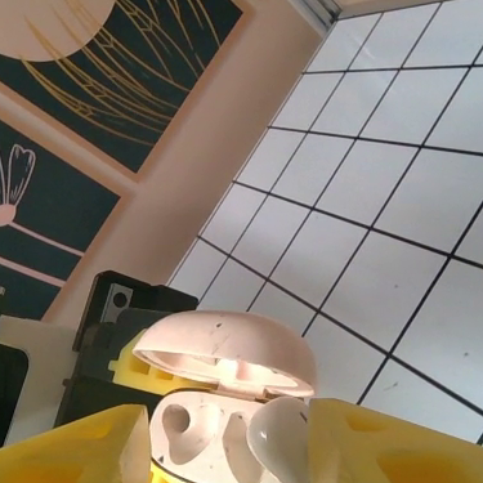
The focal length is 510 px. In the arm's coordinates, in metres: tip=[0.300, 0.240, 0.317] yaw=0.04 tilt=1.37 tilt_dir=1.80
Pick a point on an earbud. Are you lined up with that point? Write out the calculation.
Earbud: at (276, 433)
Where the gripper would land if lowered straight down: (276, 452)
Offset right in the picture ≈ 0.001 m
Offset up in the picture ≈ 0.003 m
Picture right, in the arm's axes = (cos(yaw), sin(yaw)) = (cos(0.04), sin(0.04)) = (0.999, 0.040)
Picture up, in the arm's axes = (-sin(yaw), cos(yaw)) = (-0.040, 0.999)
Move = offset right × picture right + offset up × picture up = 0.001 × (0.999, 0.040) + 0.003 × (-0.040, 0.999) = (0.001, 0.003) m
Target = tip + move = (0.300, 0.240) + (0.001, 0.003) = (0.301, 0.243) m
Distance to move = √(0.001² + 0.003²) = 0.003 m
Lined up (within 0.02 m)? 0.003 < 0.02, so yes
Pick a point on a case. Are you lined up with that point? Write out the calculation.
Case: at (242, 344)
Where the gripper would land if lowered straight down: (276, 452)
Offset right in the picture ≈ 0.001 m
Offset up in the picture ≈ 0.020 m
Picture right, in the arm's axes = (cos(yaw), sin(yaw)) = (cos(0.04), sin(0.04)) = (0.999, 0.040)
Picture up, in the arm's axes = (-sin(yaw), cos(yaw)) = (-0.040, 0.999)
Move = offset right × picture right + offset up × picture up = 0.001 × (0.999, 0.040) + 0.020 × (-0.040, 0.999) = (0.000, 0.020) m
Target = tip + move = (0.300, 0.240) + (0.000, 0.020) = (0.300, 0.260) m
Distance to move = √(0.000² + 0.020²) = 0.02000 m
Lined up (within 0.02 m)? 0.02000 ≥ 0.02, so no
